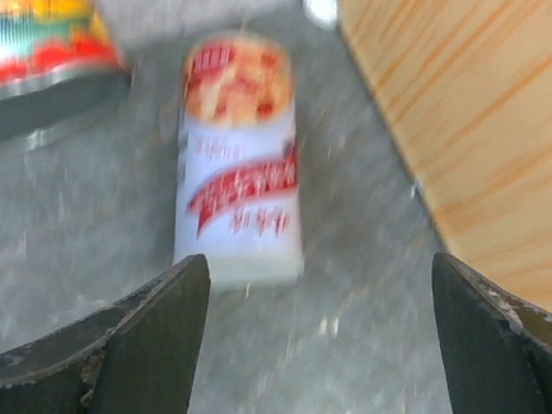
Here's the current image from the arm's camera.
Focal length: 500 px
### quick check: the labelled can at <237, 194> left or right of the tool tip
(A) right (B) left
(B) left

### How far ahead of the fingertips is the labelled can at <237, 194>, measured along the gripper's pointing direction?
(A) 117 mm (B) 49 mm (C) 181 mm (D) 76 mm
(D) 76 mm

